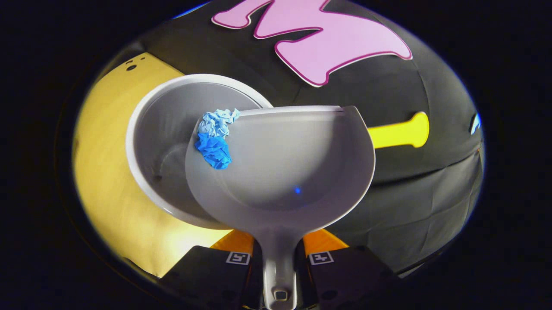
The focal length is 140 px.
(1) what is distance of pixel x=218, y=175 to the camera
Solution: roughly 154 millimetres
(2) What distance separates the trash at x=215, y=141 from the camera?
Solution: roughly 152 millimetres
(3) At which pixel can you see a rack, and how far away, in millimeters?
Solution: no rack in this image
